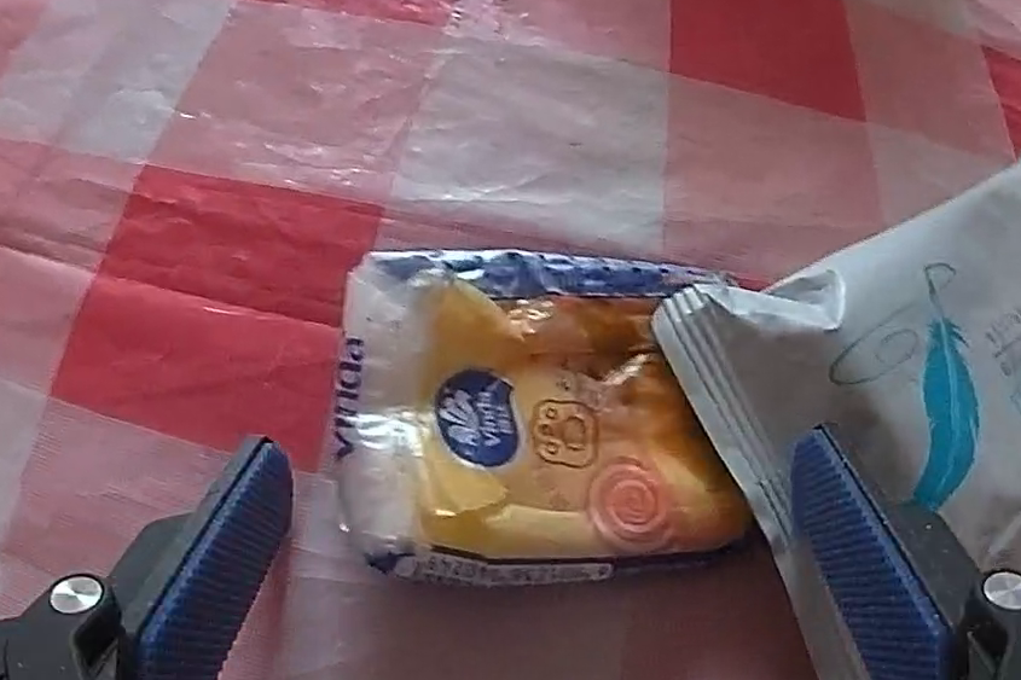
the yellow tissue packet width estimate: 6.1cm
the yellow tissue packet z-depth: 11.8cm
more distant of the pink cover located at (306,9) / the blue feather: The pink cover
